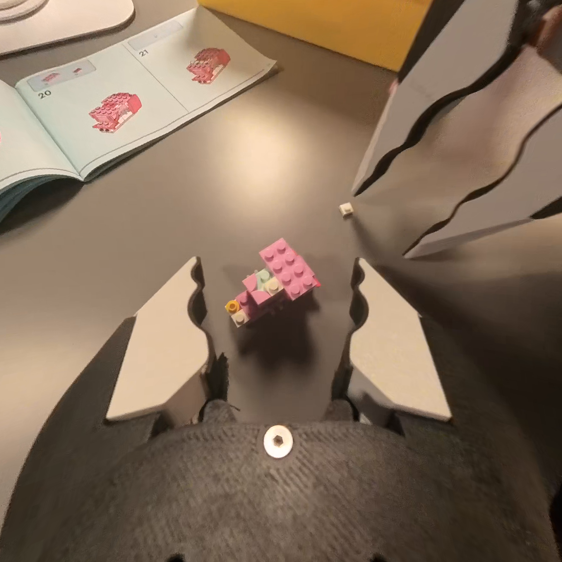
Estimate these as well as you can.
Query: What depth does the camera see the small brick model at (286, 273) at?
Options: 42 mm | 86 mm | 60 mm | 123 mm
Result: 123 mm
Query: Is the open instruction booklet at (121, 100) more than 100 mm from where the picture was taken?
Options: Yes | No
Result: Yes
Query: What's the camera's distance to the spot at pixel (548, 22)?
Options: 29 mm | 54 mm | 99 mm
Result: 99 mm
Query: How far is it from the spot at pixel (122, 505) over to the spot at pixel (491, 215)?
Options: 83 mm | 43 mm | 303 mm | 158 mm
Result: 158 mm
